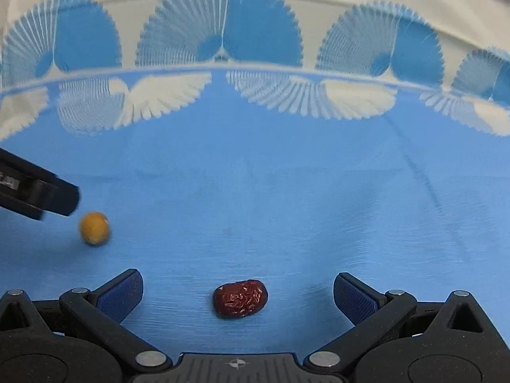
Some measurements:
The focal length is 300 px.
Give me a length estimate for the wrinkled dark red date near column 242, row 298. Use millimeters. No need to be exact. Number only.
32

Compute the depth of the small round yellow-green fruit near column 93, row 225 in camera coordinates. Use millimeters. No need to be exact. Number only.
210

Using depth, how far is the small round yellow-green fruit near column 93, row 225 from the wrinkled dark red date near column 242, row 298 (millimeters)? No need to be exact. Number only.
130

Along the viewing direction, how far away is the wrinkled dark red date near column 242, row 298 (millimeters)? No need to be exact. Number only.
162

